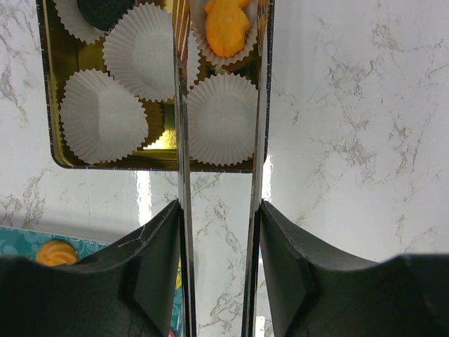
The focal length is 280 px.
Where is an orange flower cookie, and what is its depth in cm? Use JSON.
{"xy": [55, 253], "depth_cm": 27.5}
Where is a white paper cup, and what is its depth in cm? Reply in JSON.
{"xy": [137, 50], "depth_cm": 21.7}
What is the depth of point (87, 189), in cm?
27.6
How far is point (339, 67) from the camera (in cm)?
24.4
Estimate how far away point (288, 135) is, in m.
0.257
